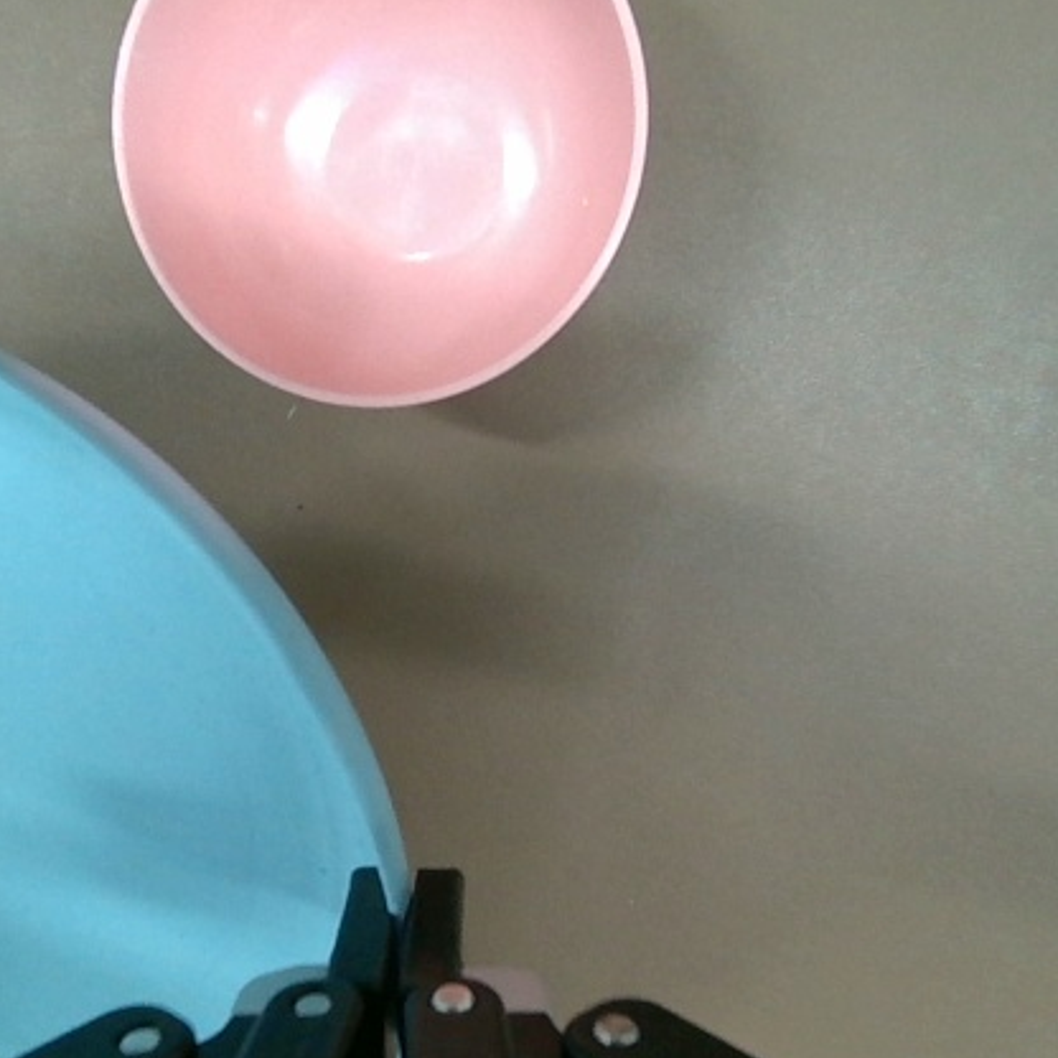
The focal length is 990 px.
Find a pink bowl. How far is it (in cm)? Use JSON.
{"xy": [380, 141], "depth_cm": 28.6}
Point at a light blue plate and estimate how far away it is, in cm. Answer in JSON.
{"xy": [13, 759], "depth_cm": 19.3}
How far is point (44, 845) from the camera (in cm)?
20.1
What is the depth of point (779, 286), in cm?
28.7
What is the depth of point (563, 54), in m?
0.25
